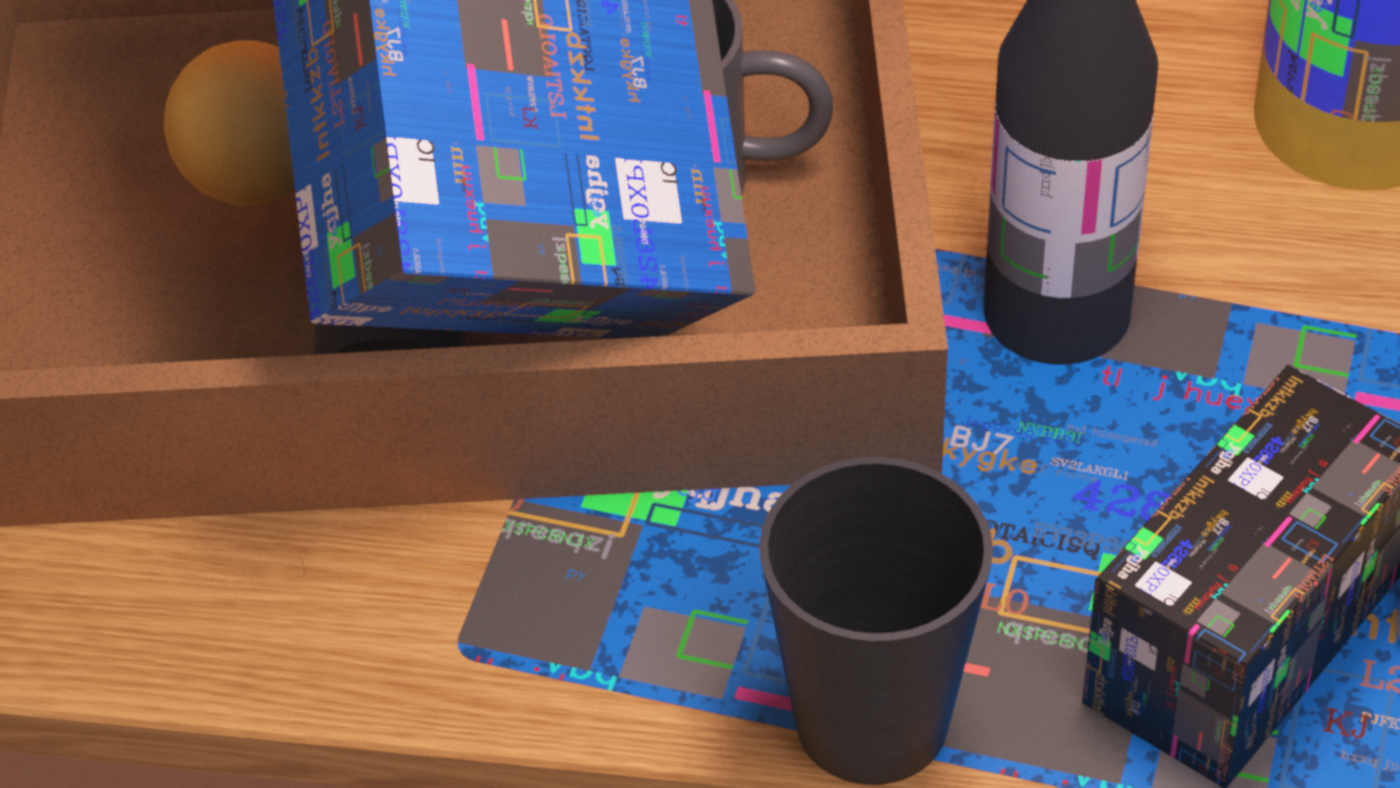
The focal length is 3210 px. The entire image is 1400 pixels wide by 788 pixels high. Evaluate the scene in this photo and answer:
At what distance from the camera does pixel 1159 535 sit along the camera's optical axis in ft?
3.718

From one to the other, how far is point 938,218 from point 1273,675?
292 millimetres

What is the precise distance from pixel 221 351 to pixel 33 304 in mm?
85

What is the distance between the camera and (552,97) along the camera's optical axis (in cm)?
116.8

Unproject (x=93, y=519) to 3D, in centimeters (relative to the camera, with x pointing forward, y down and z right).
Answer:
(124.7, 4.9, -23.5)

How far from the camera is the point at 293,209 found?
135.2 cm

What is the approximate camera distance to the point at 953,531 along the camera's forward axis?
1.125m

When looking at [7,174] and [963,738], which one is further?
[7,174]

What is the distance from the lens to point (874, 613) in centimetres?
117.3

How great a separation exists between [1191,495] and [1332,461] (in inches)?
2.12

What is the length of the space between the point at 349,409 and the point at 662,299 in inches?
4.93

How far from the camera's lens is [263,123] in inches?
50.11

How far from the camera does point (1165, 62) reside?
1.401m

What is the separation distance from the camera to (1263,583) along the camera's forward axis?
1118 millimetres

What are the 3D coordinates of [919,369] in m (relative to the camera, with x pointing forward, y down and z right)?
(1.203, -0.009, 0.082)

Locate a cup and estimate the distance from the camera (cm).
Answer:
[874,579], 116.1 cm

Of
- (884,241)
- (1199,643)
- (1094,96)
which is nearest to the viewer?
(1199,643)

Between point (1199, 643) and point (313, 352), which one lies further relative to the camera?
point (313, 352)
